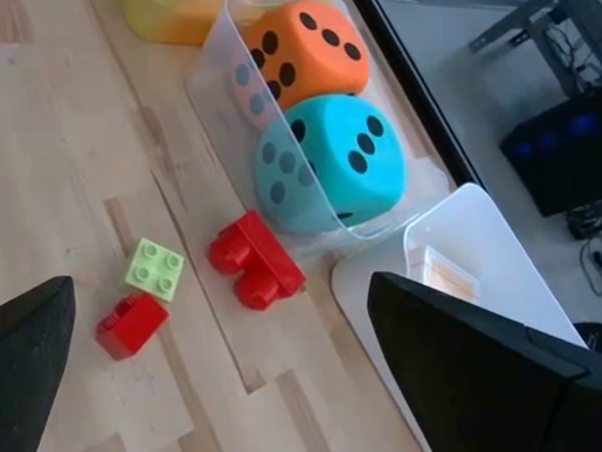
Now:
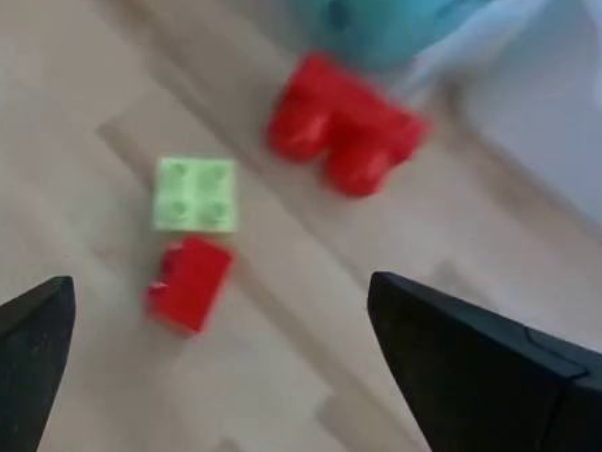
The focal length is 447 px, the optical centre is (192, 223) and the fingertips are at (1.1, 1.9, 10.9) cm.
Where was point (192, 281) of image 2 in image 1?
[137, 323]
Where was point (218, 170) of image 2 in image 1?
[175, 259]
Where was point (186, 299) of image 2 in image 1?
[128, 333]
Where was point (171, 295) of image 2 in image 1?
[119, 327]
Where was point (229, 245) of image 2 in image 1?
[162, 309]
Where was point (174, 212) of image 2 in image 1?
[139, 275]
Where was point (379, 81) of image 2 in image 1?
[288, 242]
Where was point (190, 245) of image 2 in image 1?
[144, 300]
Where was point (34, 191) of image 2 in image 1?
[50, 224]
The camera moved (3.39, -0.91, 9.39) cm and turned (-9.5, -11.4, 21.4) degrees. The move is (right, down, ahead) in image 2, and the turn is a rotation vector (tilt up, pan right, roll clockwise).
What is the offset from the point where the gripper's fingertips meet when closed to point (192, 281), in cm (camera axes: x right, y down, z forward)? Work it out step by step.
Match in image 1: (137, 323)
Lens distortion: small
With the camera's turn undone = (137, 323) rotated by (9.5, 11.4, -21.4) degrees = (251, 245)
Parallax in x = 251 − 192 = 59 px
Pixels from centre = 251 − 192 = 59 px
Depth = (focal length × move right − pixels from centre × move ahead) ÷ parallax = (447 × 3.39 − 59 × 9.39) ÷ 59 = (1515.33 − 554.01) ÷ 59 = 961.32 ÷ 59 = 16.3 cm
Right of the camera = (x − centre x) × depth ÷ focal length = (192 − 192) × 16.3 ÷ 447 = 0.0 cm
Down from the camera = (y − centre y) × depth ÷ focal length = (281 − 223) × 16.3 ÷ 447 = 2.1 cm
Offset = (right, down, depth) − fingertips = (0.0, 2.1, 16.3) − (1.1, 1.9, 10.9) = (-1.1, 0.2, 5.4) cm
Between the fingers? no
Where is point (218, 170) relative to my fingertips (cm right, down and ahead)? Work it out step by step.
Match in image 1: (175, 259)
Lens distortion: small
With the camera's turn undone = (175, 259) rotated by (9.5, 11.4, -21.4) degrees = (263, 173)
Parallax in x = 263 − 218 = 45 px
Pixels from centre = 263 − 192 = 71 px
Depth = (focal length × move right − pixels from centre × move ahead) ÷ parallax = (447 × 3.39 − 71 × 9.39) ÷ 45 = (1515.33 − 666.69) ÷ 45 = 848.64 ÷ 45 = 18.9 cm
Right of the camera = (x − centre x) × depth ÷ focal length = (218 − 192) × 18.9 ÷ 447 = 1.1 cm
Down from the camera = (y − centre y) × depth ÷ focal length = (170 − 223) × 18.9 ÷ 447 = -2.2 cm
Offset = (right, down, depth) − fingertips = (1.1, -2.2, 18.9) − (1.1, 1.9, 10.9) = (0.0, -4.1, 8.0) cm
Between the fingers? no
